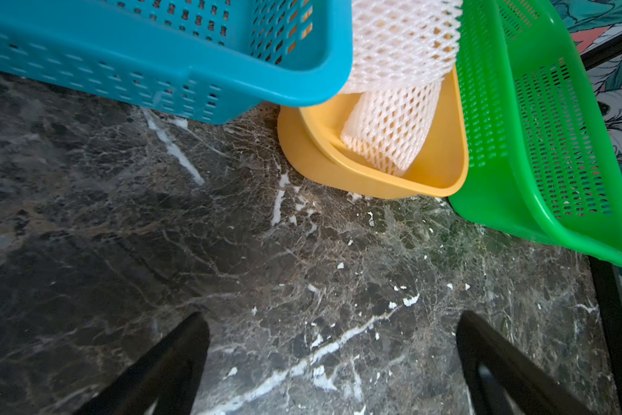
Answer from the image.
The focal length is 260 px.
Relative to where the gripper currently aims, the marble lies 4 in to the left and 0 in up.
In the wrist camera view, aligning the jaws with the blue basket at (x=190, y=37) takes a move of 2 in to the left and 3 in up.
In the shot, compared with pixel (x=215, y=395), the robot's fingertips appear higher.
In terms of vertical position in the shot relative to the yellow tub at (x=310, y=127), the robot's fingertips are further down.
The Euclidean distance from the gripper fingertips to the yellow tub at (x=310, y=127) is 4 in.
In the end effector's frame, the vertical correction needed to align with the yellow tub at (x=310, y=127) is 2 in up.
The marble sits 6 in from the camera.
